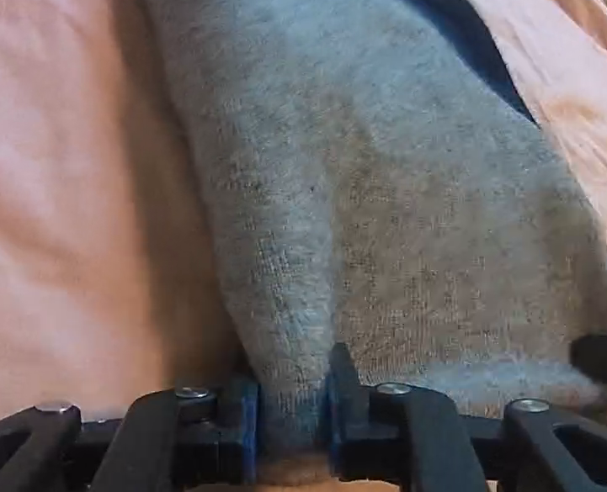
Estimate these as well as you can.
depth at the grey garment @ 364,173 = 0.179 m
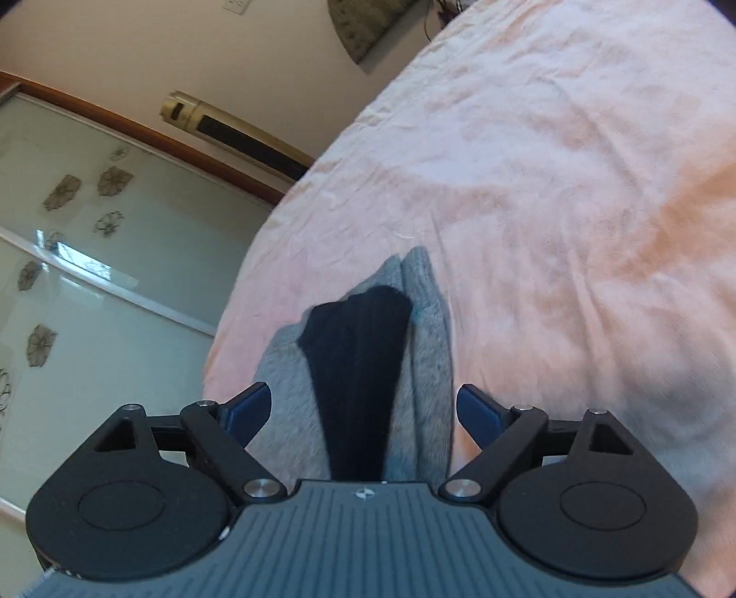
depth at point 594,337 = 0.106 m
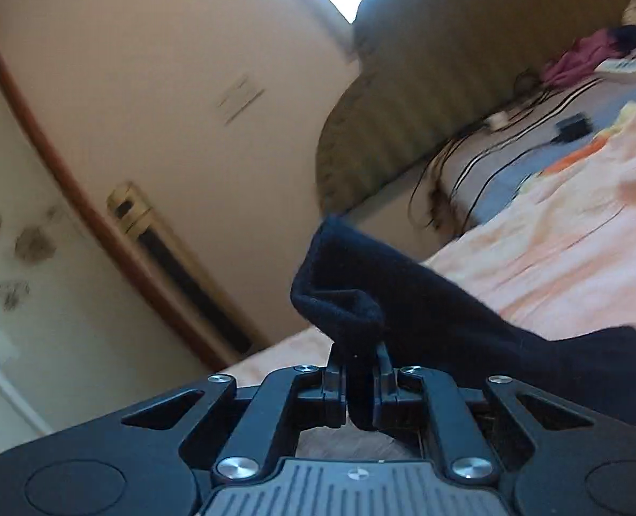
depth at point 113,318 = 1.325 m
